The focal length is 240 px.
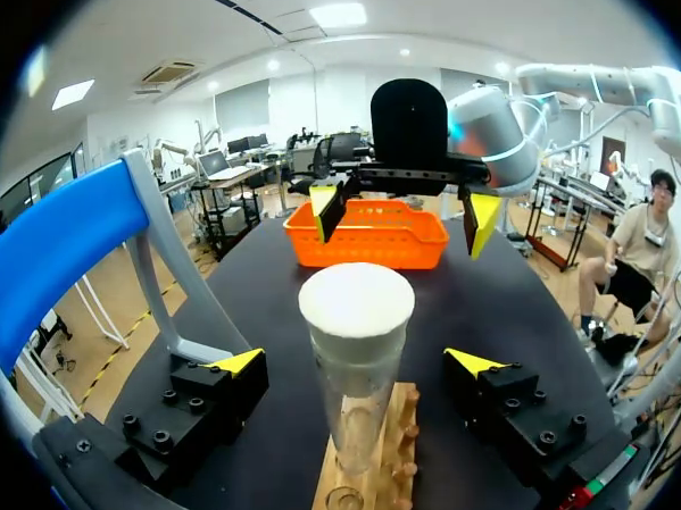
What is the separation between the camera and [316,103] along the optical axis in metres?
4.428

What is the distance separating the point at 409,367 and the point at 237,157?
574.3cm

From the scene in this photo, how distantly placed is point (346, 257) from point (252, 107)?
19.099 feet

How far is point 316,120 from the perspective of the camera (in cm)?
462.8

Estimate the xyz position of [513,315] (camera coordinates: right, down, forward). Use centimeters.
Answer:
(27.1, 9.3, 30.1)

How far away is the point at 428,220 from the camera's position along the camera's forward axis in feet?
1.642

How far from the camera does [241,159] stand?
472.8 cm

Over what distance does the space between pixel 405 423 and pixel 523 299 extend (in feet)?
1.028

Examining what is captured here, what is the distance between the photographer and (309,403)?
8.78 inches

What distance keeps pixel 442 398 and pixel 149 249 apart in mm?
358

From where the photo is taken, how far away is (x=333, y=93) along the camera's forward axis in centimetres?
417.8

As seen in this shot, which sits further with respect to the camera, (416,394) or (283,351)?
(283,351)

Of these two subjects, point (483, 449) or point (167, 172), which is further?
point (167, 172)

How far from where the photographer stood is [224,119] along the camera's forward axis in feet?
15.851

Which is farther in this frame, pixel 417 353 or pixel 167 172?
pixel 167 172

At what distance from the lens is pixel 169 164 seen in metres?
2.642

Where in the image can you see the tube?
(355, 378)

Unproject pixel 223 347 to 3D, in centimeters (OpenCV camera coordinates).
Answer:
(-16.7, 12.8, 29.5)
